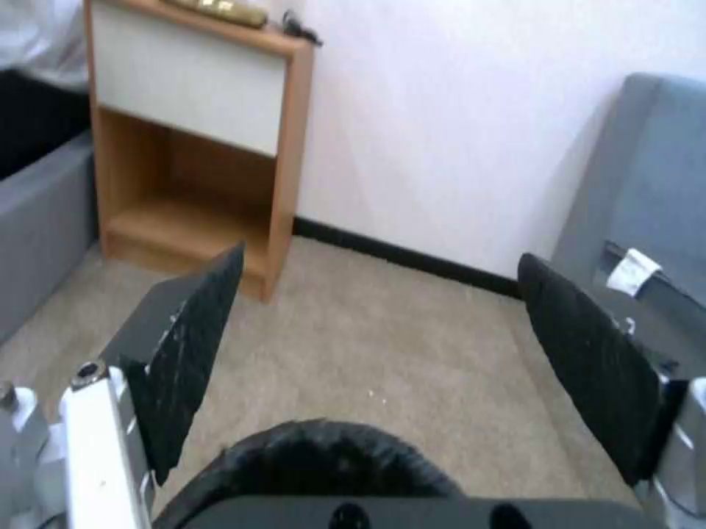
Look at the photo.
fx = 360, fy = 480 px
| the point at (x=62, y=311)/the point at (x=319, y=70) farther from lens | point at (x=319, y=70) |
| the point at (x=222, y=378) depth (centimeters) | 67.2 |
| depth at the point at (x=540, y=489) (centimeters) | 66.3 |
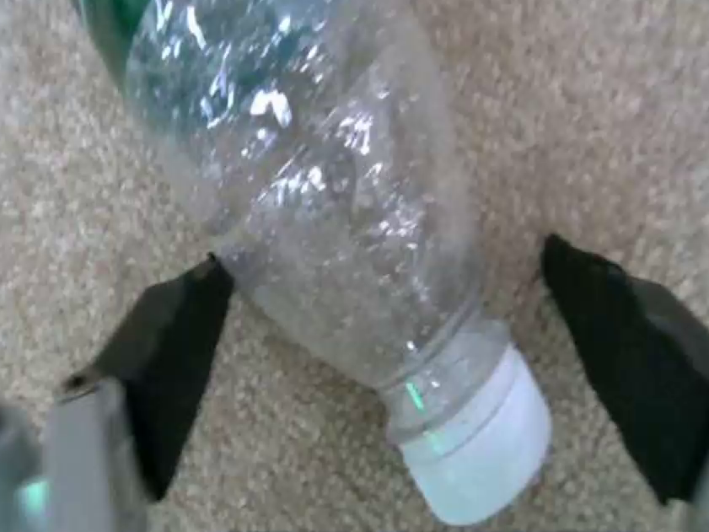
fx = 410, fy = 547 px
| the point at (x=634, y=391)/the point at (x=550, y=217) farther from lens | point at (x=550, y=217) |
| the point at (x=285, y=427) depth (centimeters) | 11.9 |
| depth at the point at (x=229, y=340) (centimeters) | 12.3 |
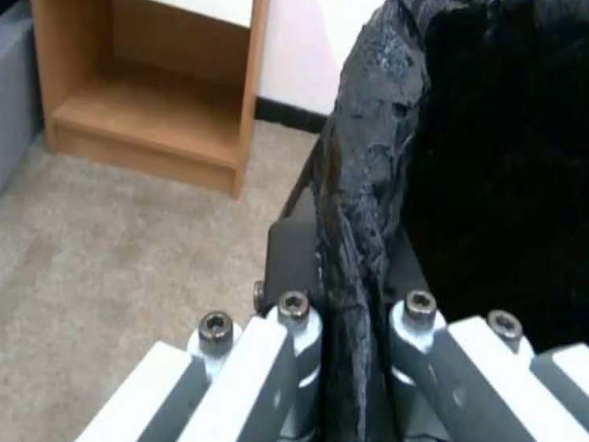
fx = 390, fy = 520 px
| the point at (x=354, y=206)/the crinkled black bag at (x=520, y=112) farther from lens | crinkled black bag at (x=520, y=112) |
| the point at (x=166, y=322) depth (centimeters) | 59.3 |
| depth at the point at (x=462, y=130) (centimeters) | 18.2 |
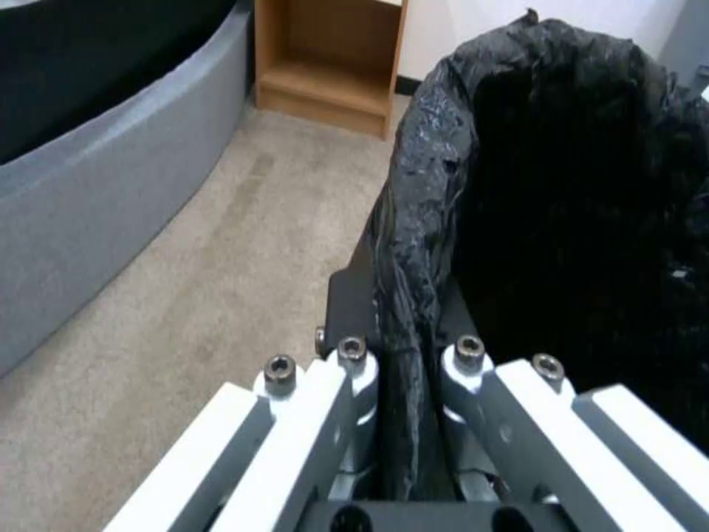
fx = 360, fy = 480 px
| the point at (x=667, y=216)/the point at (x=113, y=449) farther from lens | point at (x=113, y=449) |
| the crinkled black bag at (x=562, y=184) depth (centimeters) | 17.8 |
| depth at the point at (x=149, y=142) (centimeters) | 62.6 |
